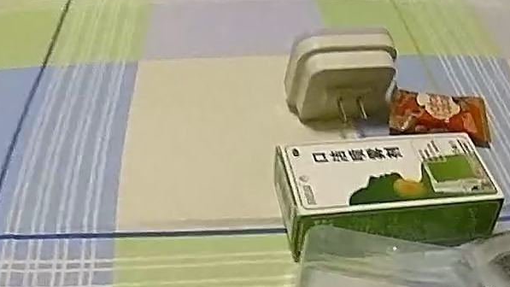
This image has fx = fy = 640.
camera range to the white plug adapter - 14 in
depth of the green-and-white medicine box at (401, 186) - 12 in
